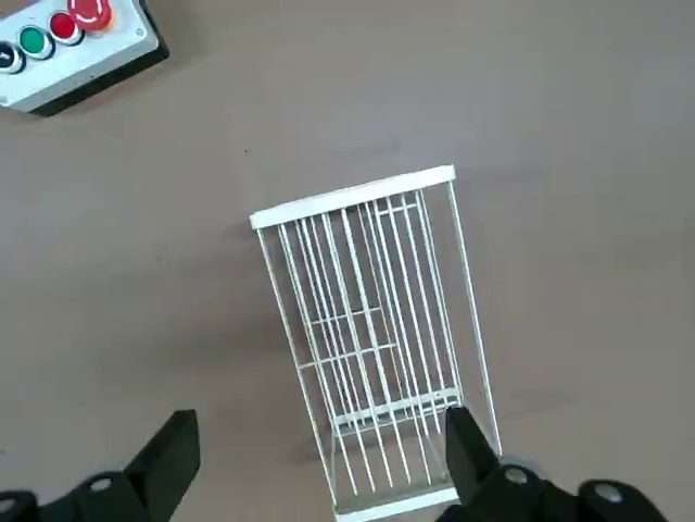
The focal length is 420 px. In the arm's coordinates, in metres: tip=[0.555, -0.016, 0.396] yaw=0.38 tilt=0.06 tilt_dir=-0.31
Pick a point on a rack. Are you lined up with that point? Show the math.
Rack: pixel (369, 337)
Where the gripper would land: (329, 260)
Offset right in the image ≈ 0.050 m
Offset up in the image ≈ -0.104 m
Image right, in the arm's axes = (cos(yaw), sin(yaw)) = (cos(0.38), sin(0.38)) = (0.929, 0.371)
Image up, in the arm's axes = (-sin(yaw), cos(yaw)) = (-0.371, 0.929)
Move = offset right · image right + offset up · image up = 0.050 · (0.929, 0.371) + (-0.104) · (-0.371, 0.929) = (0.085, -0.078) m
New position = tip + move = (0.555, -0.016) + (0.085, -0.078) = (0.640, -0.094) m
Distance to move = √(0.085² + (-0.078)²) = 0.115 m
Lined up (within 0.02 m)? 0.115 ≥ 0.02, so no
